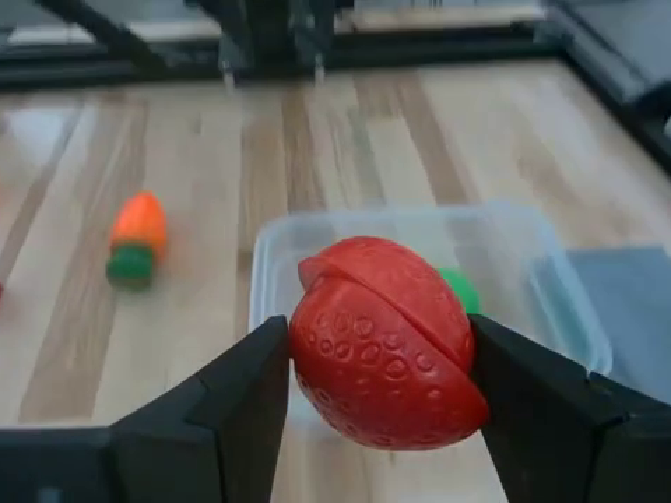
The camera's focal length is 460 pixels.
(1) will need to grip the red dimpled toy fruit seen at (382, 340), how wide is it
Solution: 3.7cm
